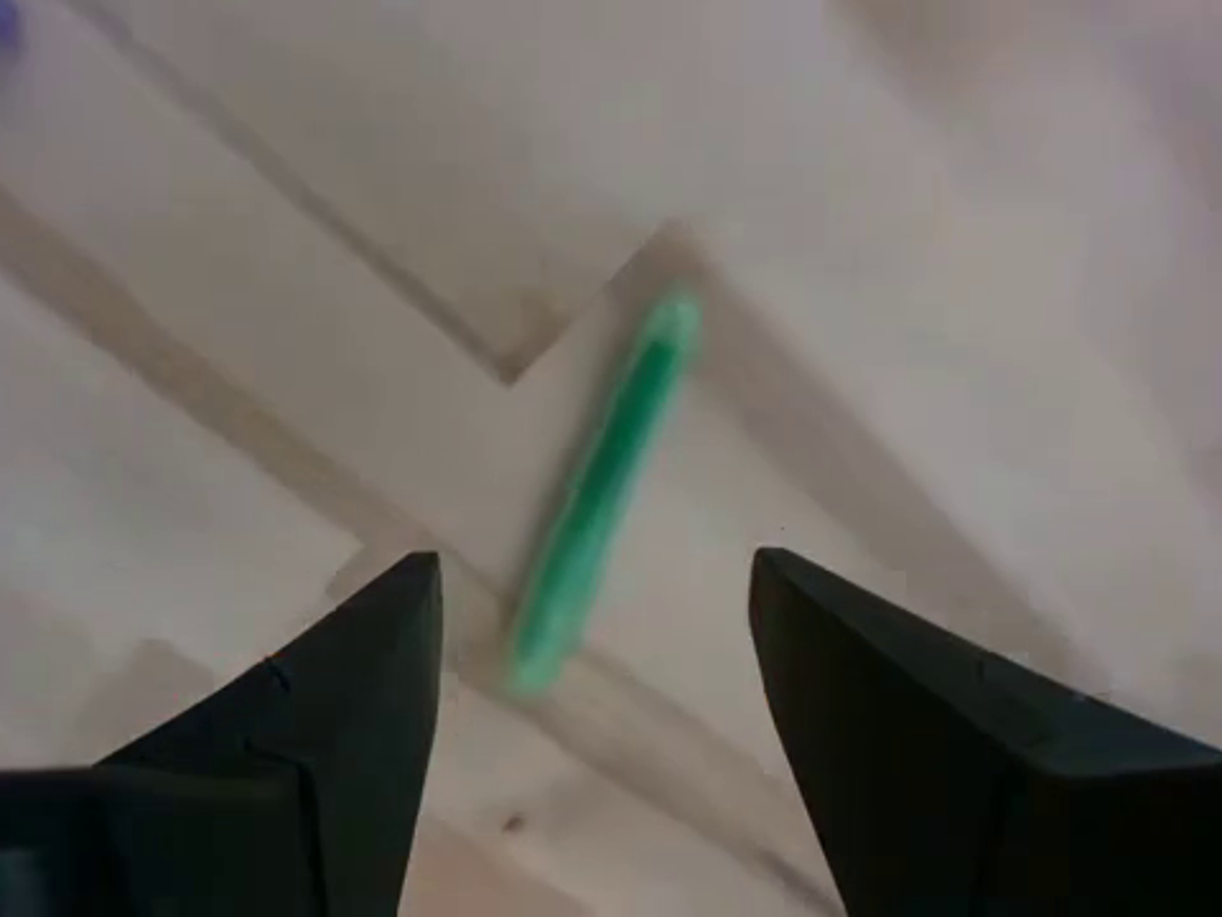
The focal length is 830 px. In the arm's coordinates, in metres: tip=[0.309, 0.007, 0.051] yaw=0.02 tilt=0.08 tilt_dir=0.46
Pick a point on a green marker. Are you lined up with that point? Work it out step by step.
Green marker: pixel (599, 497)
Spot straight below the gripper: (568, 451)
Offset right in the image: about 0.006 m
Offset up in the image: about -0.008 m
Image right, in the arm's axes = (cos(yaw), sin(yaw)) = (cos(0.02), sin(0.02)) = (1.000, 0.020)
Image up, in the arm's axes = (-sin(yaw), cos(yaw)) = (-0.020, 1.000)
Move = offset right * image right + offset up * image up = 0.006 * (1.000, 0.020) + (-0.008) * (-0.020, 1.000) = (0.006, -0.008) m
Target = tip + move = (0.309, 0.007) + (0.006, -0.008) = (0.315, -0.001) m
Length of the move = sqrt(0.006^2 + (-0.008)^2) = 0.010 m
Lined up (within 0.02 m)? 0.010 < 0.02, so yes
